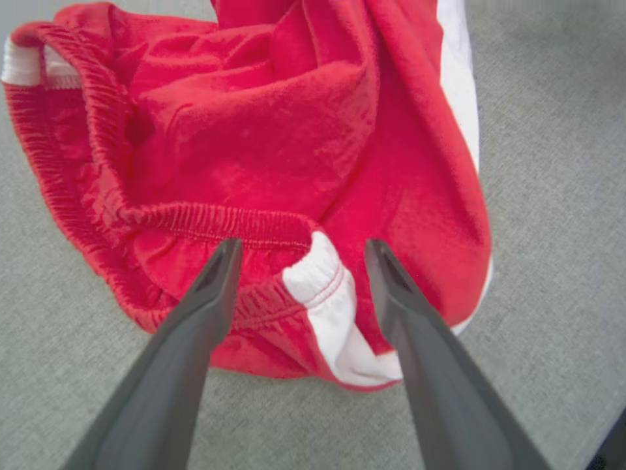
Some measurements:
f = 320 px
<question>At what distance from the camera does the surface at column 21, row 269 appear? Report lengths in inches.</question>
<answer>6.4 in</answer>
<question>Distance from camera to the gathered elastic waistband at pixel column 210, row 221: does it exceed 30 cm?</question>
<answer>nope</answer>
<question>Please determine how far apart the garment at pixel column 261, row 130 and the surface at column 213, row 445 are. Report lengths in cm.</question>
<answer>12.6 cm</answer>
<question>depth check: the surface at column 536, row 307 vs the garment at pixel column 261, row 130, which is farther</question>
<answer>the surface at column 536, row 307</answer>
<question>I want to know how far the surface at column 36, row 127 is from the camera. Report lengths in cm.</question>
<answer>14.7 cm</answer>
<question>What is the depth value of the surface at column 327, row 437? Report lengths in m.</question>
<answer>0.129 m</answer>
